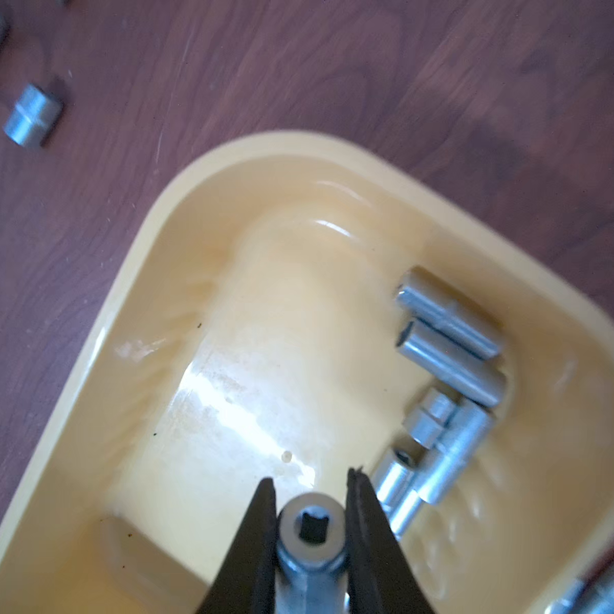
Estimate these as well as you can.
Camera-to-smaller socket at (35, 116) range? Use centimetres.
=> 15.2 centimeters
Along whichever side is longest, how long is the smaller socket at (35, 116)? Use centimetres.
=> 2.5 centimeters
